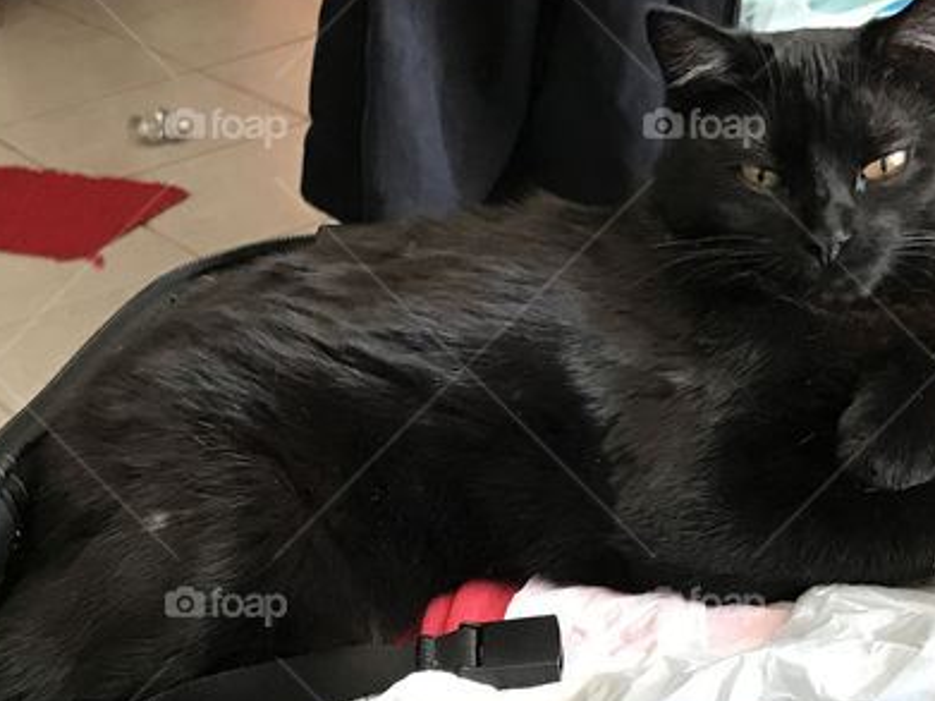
The distance from the camera to the strap buckle at 498,651 is 861mm.
